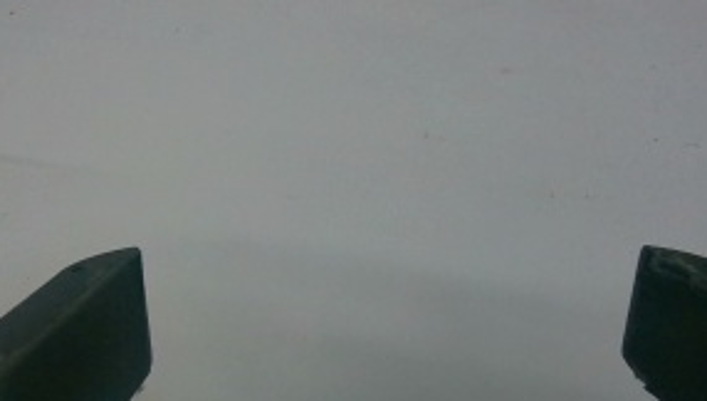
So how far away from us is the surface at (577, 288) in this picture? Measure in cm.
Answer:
17.1 cm
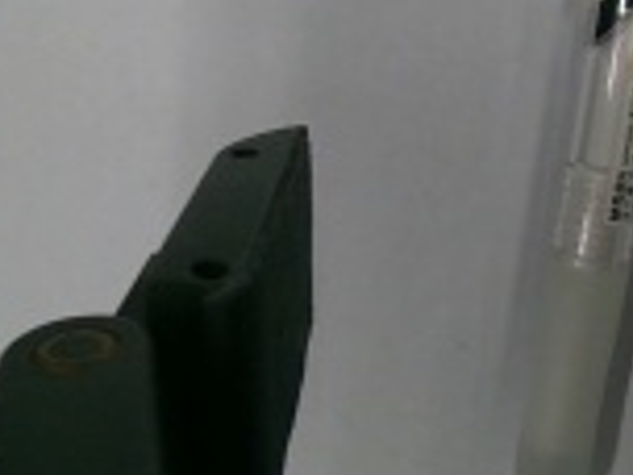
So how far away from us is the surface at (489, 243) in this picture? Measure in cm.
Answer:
14.3 cm
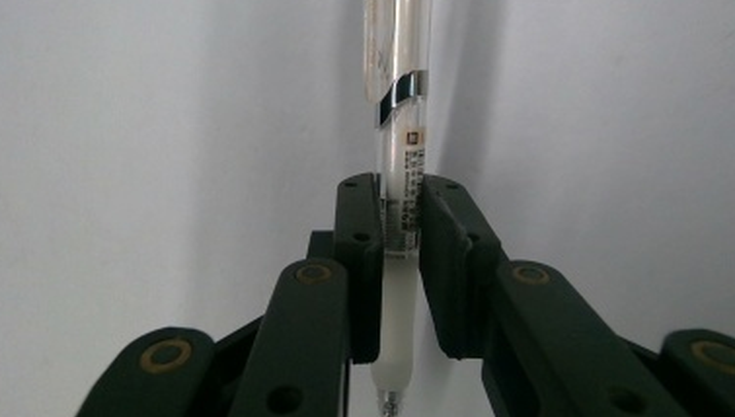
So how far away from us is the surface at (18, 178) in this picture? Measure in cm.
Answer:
17.0 cm
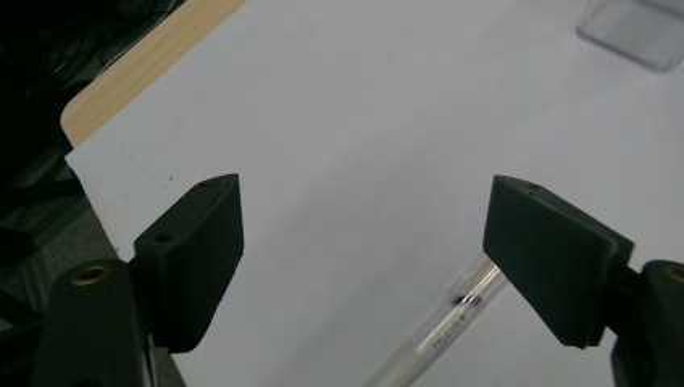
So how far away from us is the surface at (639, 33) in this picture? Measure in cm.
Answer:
22.2 cm
